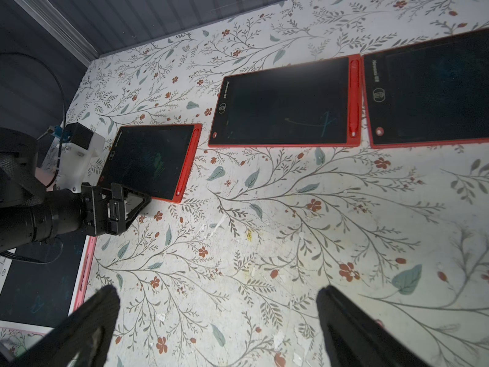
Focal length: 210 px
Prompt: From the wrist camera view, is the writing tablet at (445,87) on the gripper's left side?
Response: No

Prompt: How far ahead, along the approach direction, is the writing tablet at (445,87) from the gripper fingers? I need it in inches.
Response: 7.9in

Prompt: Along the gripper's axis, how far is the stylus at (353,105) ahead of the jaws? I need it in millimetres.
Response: 228mm

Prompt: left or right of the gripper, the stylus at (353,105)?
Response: Right

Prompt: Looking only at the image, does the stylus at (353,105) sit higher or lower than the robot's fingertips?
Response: Higher

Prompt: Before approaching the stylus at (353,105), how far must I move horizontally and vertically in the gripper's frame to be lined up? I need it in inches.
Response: Right by 6.9in and up by 1.9in

